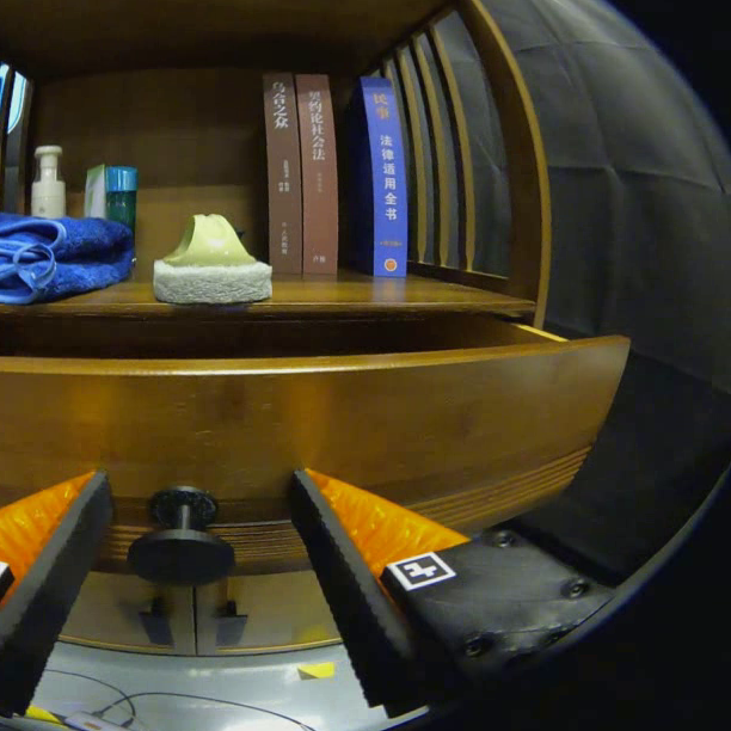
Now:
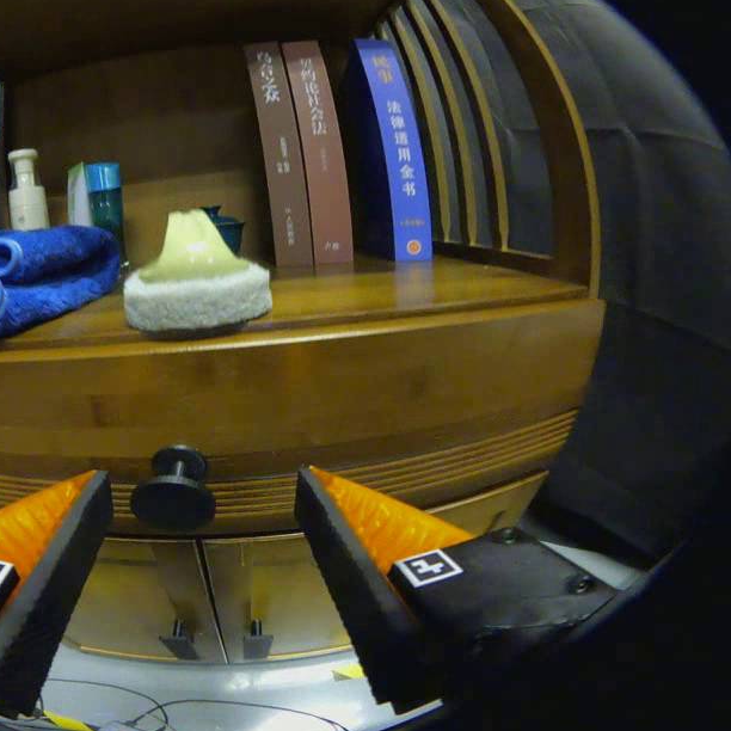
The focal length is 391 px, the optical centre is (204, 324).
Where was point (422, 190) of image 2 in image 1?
[402, 216]
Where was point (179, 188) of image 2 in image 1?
[186, 196]
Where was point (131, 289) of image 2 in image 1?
[162, 270]
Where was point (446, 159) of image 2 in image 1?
[427, 189]
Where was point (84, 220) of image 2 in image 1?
[101, 216]
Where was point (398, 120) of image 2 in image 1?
[388, 152]
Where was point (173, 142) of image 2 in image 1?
[185, 155]
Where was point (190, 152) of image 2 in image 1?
[199, 165]
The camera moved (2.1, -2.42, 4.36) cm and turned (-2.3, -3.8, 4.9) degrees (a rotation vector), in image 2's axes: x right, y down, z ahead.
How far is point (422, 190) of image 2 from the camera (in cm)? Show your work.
Same point in image 1: (402, 216)
Lens distortion: too large to triangulate
Depth ≈ 29.1 cm
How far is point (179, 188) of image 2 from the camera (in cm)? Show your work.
Same point in image 1: (186, 196)
Lens distortion: too large to triangulate
Depth ≈ 47.2 cm
